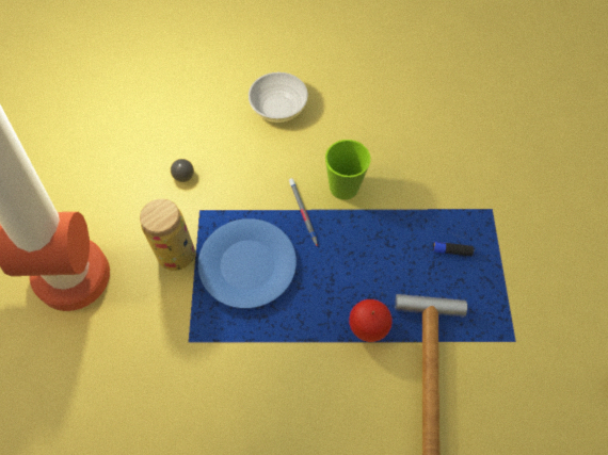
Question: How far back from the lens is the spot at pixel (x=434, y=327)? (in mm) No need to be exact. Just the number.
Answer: 919

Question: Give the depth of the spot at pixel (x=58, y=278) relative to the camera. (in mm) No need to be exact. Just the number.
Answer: 898

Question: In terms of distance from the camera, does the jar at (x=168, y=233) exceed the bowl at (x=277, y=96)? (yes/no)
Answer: no

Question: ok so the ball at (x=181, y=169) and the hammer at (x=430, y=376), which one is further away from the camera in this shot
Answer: ball

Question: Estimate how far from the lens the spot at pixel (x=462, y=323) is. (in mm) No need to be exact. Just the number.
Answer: 948

